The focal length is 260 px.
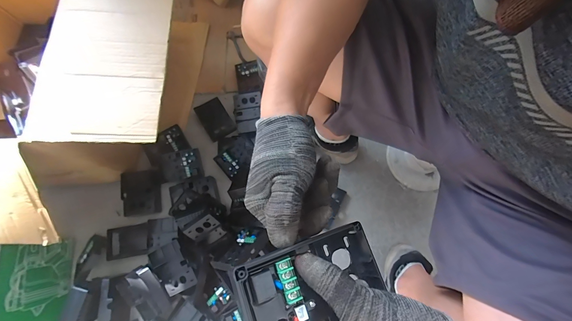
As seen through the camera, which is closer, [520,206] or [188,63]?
[520,206]

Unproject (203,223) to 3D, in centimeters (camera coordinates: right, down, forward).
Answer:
(-20.4, 15.7, 64.7)

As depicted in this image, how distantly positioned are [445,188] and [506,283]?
0.623 ft

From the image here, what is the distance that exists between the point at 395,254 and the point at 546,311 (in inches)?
16.47

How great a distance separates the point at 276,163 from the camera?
0.735ft

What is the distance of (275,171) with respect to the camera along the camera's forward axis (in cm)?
22.1

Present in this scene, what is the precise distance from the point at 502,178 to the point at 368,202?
41.9 cm

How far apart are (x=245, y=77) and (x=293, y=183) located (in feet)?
2.284

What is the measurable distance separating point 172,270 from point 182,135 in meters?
0.385

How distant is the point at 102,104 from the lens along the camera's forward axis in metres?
0.484

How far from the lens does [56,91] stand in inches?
19.06

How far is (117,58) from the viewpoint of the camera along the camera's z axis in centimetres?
50.8

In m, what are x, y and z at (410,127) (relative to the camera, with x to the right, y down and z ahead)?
(0.213, -0.057, 0.444)

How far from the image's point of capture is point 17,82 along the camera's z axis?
2.662 ft

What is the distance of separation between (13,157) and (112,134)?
18.4cm

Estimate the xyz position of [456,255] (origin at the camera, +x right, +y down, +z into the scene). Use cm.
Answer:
(25.3, 14.1, 38.8)

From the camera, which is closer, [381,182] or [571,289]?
[571,289]

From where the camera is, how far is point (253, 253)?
60.7cm

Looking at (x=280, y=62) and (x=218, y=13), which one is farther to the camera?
(x=218, y=13)

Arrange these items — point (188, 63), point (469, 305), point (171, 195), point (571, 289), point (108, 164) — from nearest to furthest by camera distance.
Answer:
point (571, 289) < point (469, 305) < point (108, 164) < point (171, 195) < point (188, 63)

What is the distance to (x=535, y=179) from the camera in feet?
0.896

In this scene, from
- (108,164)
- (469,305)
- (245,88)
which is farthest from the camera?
(245,88)

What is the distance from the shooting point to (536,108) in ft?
0.748
